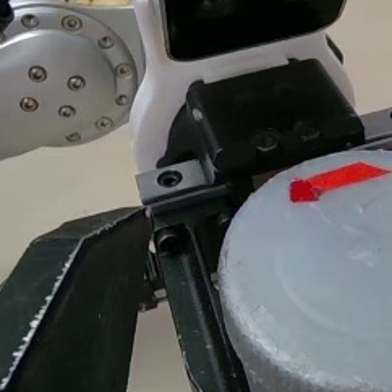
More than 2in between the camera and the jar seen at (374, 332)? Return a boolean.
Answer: True
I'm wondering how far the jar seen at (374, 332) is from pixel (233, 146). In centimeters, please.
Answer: Best guess: 6.6cm.
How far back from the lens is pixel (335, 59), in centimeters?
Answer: Roughly 16.1cm from the viewpoint.
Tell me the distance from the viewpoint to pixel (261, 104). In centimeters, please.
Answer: Roughly 15.0cm.
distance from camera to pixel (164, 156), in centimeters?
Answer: Somewhere near 17.1cm.
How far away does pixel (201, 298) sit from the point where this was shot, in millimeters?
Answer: Estimated at 134mm.
